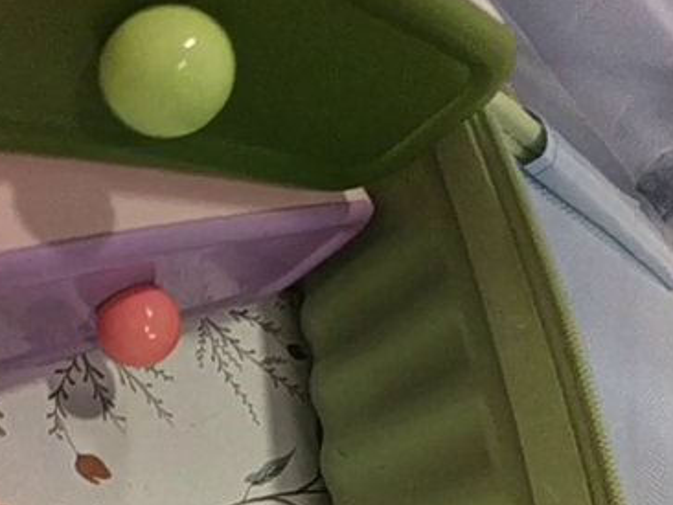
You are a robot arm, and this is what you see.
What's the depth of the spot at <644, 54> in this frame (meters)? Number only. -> 0.410
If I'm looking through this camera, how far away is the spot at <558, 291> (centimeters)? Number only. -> 15.8
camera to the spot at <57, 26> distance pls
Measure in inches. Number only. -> 3.7
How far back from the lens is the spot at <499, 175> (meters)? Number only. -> 0.186
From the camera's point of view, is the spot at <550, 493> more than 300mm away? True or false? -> False.
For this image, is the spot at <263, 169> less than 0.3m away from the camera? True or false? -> True.
